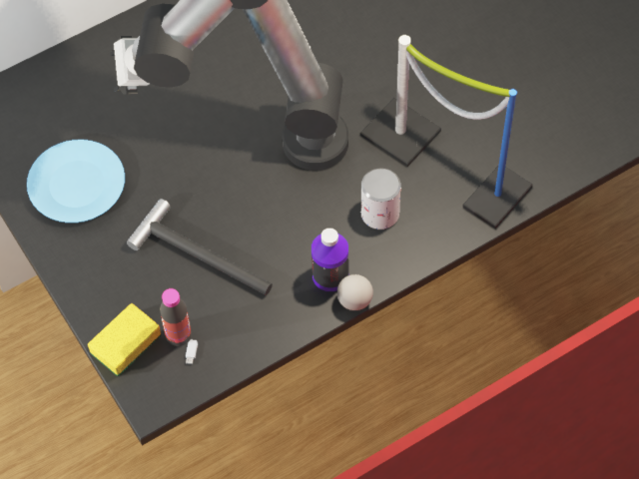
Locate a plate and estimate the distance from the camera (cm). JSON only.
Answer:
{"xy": [75, 181], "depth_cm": 317.4}

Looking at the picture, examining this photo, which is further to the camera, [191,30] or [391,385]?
[391,385]

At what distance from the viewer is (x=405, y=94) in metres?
3.087

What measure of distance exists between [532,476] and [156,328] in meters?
0.802

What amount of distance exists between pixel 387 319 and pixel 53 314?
812 millimetres

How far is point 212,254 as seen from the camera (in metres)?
3.060

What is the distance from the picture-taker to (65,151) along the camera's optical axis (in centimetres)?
320.0

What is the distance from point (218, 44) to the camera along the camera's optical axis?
131.50 inches

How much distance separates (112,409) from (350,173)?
3.239 ft

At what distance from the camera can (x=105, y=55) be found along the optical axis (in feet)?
10.930

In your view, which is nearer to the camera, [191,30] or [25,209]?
[191,30]

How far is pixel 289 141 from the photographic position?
10.415 feet

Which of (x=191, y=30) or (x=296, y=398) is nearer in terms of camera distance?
(x=191, y=30)

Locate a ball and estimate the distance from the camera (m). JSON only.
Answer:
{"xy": [354, 292], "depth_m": 2.971}

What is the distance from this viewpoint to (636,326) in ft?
9.197

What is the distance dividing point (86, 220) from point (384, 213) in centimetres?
57.5

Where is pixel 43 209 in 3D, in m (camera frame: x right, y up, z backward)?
(-0.534, 0.059, -3.130)

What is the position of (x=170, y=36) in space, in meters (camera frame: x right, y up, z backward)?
(-0.258, 0.352, -2.800)

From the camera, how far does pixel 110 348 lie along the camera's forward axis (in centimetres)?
295.2
